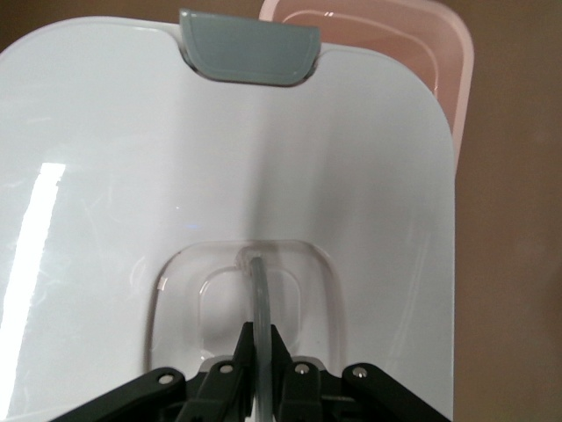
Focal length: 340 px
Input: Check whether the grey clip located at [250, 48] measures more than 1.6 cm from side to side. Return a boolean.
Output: True
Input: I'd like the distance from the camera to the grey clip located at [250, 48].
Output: Roughly 16 cm from the viewpoint.
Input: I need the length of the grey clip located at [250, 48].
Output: That's around 7 cm.
